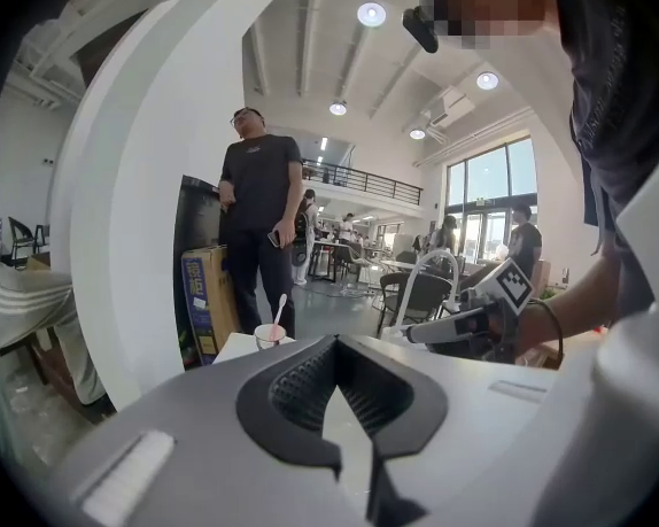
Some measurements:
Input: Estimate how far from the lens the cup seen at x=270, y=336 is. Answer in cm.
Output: 37.9 centimetres
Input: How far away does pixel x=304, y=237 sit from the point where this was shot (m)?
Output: 2.563 metres
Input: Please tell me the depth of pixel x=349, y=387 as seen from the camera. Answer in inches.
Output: 3.6 inches
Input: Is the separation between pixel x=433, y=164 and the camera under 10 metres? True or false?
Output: true
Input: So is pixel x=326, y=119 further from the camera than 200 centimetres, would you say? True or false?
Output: true
